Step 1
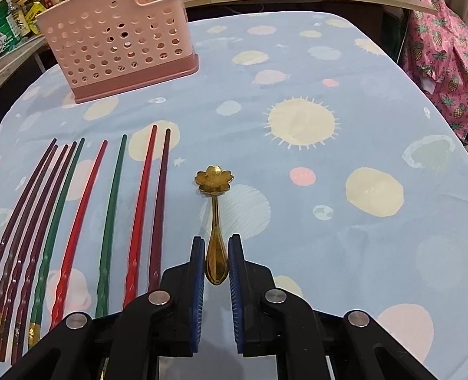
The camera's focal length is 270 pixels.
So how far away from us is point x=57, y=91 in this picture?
Approx. 37 cm.

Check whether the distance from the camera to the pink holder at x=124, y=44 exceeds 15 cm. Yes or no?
Yes.

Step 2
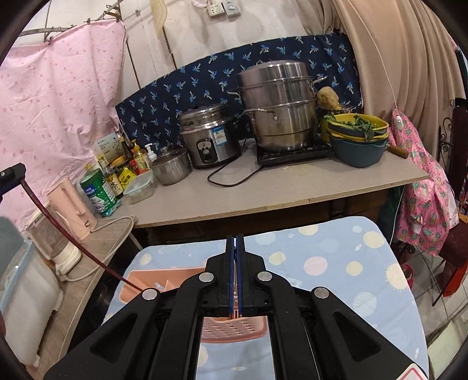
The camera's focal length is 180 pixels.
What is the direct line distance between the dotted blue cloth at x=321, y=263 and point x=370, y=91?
Approx. 87 cm.

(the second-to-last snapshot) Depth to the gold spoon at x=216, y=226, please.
Approx. 18 cm.

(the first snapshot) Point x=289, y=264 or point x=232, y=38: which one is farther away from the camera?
Point x=232, y=38.

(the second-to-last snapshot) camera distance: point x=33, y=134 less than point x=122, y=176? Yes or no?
No.

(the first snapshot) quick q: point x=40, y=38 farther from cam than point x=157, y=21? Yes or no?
Yes.

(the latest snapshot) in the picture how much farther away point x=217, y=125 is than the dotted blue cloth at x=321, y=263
Approx. 38 cm.

